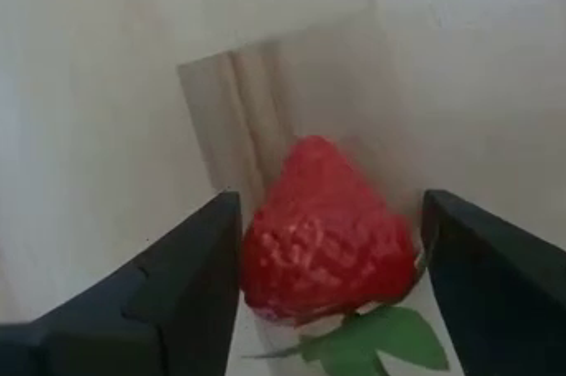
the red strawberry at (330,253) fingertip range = 18 millimetres.
